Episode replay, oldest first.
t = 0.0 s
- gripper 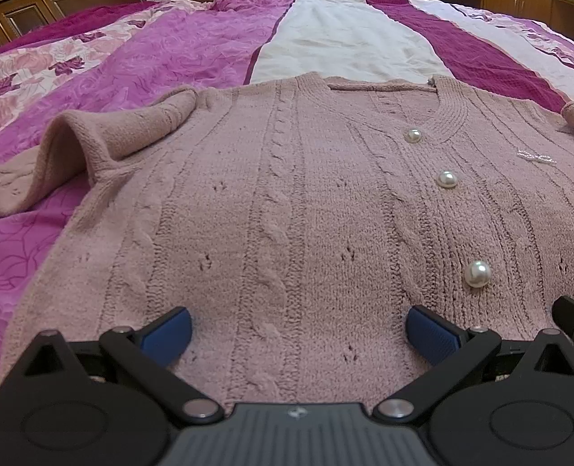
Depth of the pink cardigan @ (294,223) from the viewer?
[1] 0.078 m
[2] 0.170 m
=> 2
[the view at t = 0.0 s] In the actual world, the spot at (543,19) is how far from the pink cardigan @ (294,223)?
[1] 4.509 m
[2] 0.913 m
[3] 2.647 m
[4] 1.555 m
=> 3
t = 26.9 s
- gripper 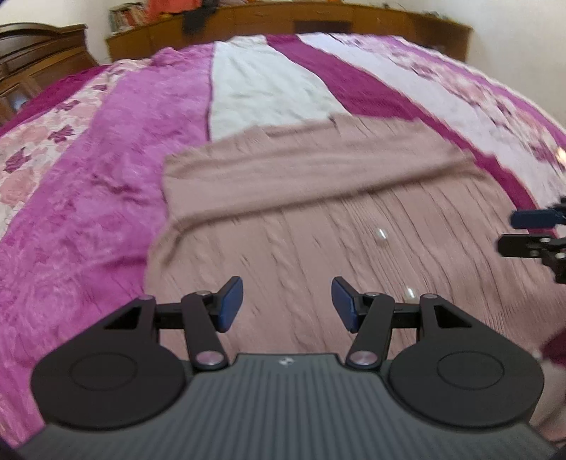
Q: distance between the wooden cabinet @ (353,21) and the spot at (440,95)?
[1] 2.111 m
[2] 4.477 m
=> 1
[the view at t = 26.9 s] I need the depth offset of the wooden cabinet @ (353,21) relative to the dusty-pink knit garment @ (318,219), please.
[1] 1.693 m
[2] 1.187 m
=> 1
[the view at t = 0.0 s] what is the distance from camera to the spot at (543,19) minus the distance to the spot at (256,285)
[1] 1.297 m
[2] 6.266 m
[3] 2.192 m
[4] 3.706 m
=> 1
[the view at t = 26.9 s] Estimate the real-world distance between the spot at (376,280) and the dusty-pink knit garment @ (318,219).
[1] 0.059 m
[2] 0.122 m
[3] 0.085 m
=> 3
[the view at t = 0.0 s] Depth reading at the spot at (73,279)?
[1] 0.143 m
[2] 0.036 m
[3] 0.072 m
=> 1
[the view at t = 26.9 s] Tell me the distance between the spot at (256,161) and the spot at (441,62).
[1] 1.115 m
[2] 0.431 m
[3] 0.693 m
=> 1
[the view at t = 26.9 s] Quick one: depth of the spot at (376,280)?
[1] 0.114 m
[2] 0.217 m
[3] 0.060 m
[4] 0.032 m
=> 2
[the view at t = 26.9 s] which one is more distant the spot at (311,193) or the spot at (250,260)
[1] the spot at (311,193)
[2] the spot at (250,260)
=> 1
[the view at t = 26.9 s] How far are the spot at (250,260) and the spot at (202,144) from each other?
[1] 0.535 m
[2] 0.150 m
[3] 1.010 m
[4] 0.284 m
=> 4
